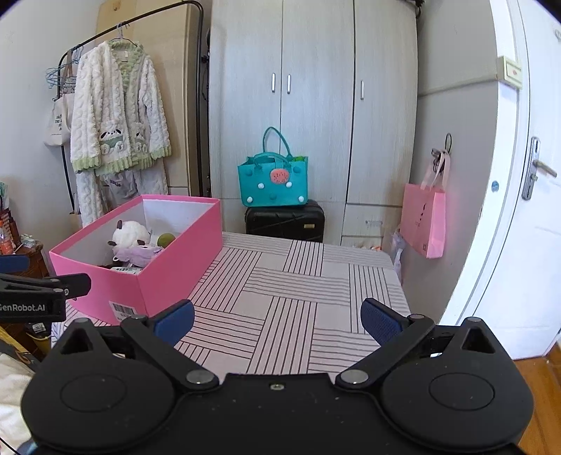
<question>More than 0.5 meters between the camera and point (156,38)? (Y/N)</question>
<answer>Y</answer>
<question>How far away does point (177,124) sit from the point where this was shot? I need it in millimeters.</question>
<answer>It's about 1251 millimeters away.</answer>
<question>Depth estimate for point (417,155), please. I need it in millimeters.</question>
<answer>The depth is 1160 millimeters.</answer>
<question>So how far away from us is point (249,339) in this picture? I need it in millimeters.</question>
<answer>About 335 millimeters from the camera.</answer>
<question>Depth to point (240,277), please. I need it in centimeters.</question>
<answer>I'd estimate 46.7 centimeters.</answer>
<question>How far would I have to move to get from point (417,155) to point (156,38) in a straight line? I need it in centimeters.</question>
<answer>About 156.8 centimeters apart.</answer>
